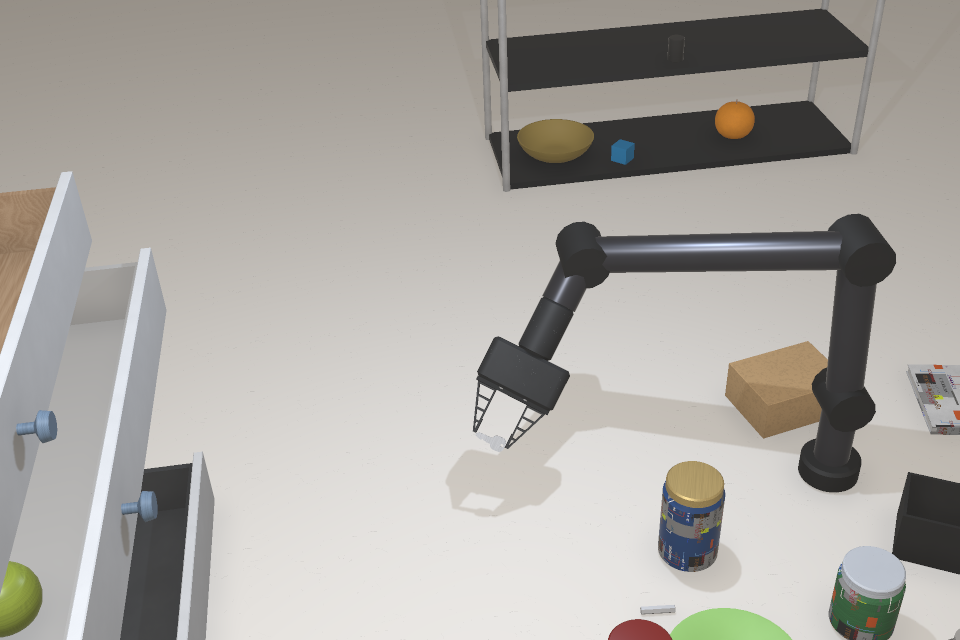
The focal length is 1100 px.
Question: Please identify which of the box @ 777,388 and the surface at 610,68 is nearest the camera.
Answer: box @ 777,388

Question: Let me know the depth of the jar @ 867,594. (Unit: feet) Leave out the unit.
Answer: 4.0

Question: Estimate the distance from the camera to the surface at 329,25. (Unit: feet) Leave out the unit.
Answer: 9.6

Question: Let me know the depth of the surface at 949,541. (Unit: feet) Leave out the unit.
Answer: 4.4

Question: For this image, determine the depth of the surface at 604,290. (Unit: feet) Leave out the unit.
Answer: 6.2

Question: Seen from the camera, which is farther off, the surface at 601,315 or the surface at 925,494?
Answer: surface at 601,315

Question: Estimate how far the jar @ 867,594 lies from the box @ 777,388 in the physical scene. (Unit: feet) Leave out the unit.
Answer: 1.3

